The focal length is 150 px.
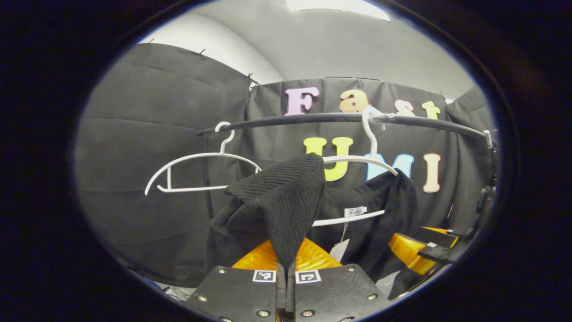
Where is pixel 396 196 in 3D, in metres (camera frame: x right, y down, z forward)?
(0.207, 0.071, 0.204)

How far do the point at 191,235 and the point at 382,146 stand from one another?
1.38 meters

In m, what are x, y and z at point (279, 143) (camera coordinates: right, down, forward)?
(-0.050, -0.156, 1.012)

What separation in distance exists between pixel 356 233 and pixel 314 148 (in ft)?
2.39

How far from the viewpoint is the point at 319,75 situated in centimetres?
231.0

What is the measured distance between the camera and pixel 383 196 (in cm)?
22.9

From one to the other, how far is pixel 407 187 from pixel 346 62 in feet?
8.79

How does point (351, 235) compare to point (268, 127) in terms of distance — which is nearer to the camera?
point (351, 235)

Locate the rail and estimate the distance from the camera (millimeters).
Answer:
(339, 118), 210 millimeters

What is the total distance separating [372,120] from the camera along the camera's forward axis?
0.570ft

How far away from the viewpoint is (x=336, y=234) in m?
0.20

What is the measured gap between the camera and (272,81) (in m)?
2.12

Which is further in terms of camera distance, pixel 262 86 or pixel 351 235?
pixel 262 86

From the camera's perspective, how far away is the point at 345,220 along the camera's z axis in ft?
0.63

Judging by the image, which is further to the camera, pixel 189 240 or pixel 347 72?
pixel 347 72

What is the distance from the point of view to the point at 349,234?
0.21 m

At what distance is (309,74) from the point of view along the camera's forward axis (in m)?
2.36

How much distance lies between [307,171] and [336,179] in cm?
73.5
